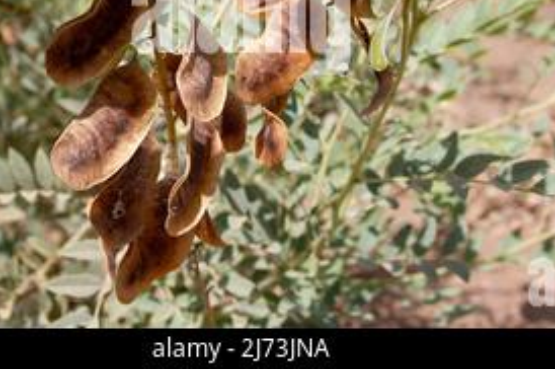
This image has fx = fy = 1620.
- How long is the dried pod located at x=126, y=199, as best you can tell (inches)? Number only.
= 1.7
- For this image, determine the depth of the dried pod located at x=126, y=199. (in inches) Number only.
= 19.9
